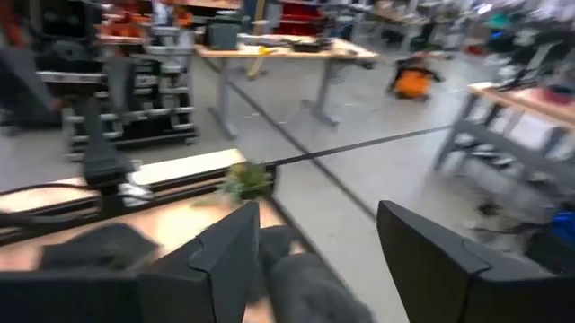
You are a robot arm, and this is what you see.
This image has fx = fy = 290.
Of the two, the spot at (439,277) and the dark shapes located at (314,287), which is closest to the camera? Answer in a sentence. That's the spot at (439,277).
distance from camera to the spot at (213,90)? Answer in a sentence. The spot at (213,90) sits about 3.72m away.
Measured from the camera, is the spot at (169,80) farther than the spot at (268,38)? nope
